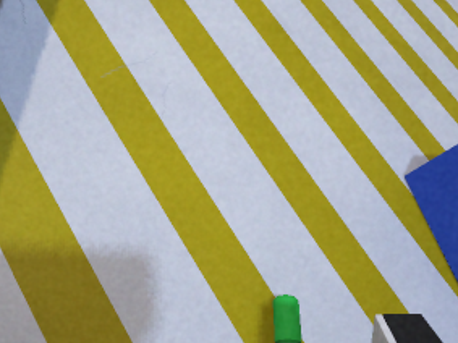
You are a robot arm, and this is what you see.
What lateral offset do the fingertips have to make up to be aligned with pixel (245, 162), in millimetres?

Right: 30 mm

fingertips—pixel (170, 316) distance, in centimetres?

4.7 cm

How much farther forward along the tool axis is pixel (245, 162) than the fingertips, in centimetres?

9.7 cm

